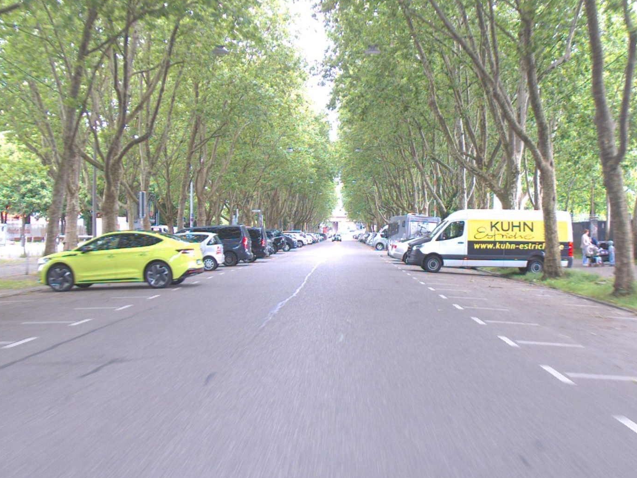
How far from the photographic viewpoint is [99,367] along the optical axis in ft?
29.5

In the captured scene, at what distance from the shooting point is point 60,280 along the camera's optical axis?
70.9 feet

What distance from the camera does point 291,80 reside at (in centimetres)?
5379

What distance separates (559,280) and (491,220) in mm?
6360

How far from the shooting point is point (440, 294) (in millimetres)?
18207

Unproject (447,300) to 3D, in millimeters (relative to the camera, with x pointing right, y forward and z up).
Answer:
(2918, 16831, -1325)

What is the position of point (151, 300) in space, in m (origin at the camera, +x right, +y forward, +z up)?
(-3.89, 17.77, -1.35)

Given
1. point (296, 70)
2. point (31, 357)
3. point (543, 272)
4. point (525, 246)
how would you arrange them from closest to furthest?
point (31, 357) < point (543, 272) < point (525, 246) < point (296, 70)

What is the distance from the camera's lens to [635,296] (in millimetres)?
18674

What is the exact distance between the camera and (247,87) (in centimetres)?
4708

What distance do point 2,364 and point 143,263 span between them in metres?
12.0

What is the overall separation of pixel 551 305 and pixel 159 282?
1078 centimetres

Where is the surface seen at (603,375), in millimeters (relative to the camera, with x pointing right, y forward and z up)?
(3180, 8198, -1453)

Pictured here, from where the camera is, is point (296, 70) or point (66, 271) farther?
point (296, 70)

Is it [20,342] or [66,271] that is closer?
[20,342]

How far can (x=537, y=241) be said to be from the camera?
30624mm

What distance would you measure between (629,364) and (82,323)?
8971 millimetres

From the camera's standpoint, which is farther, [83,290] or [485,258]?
[485,258]

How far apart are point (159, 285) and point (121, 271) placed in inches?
43.7

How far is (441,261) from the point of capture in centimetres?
3089

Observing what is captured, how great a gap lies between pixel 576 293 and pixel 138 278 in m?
12.6

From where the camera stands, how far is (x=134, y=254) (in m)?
21.5

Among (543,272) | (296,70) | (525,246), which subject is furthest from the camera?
(296,70)
